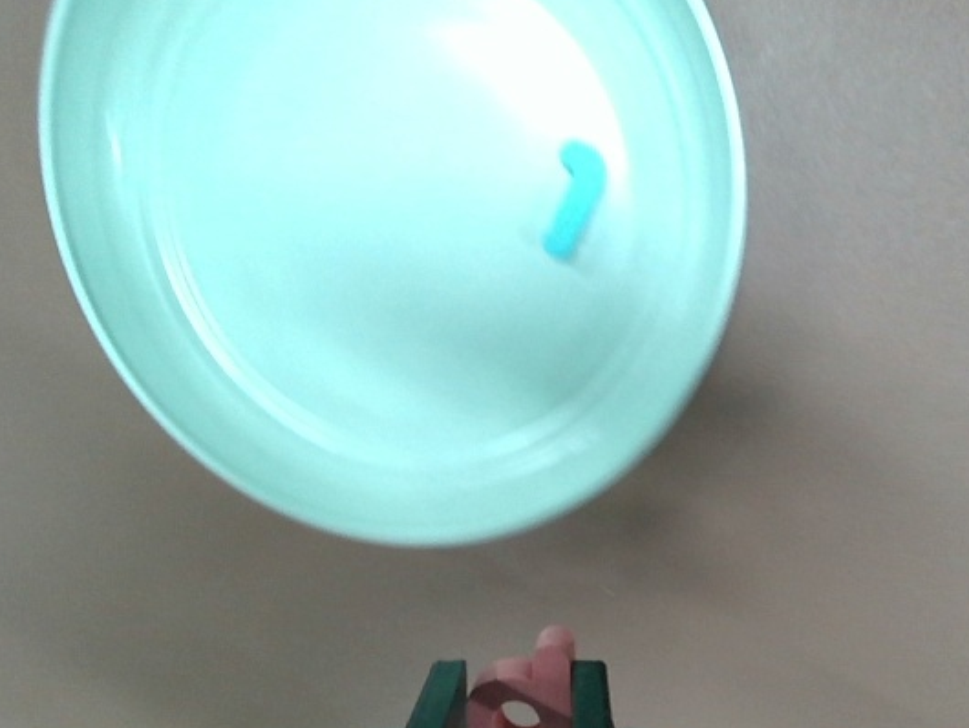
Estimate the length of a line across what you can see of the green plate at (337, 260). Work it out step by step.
Physical span ≈ 19.4 cm
Opposite edges: (64, 266), (739, 266)
Apparent span = 739 - 64 = 675 px
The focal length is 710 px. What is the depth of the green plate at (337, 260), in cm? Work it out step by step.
Distance from the camera = focal length · physical span / apparent span = 710 · 19.4 / 675 = 20.4 cm
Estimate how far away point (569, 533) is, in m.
0.246
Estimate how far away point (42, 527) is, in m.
0.271
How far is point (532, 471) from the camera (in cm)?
22.1
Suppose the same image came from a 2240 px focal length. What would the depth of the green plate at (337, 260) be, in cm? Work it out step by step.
Distance from the camera = focal length · physical span / apparent span = 2240 · 19.4 / 675 = 64.4 cm
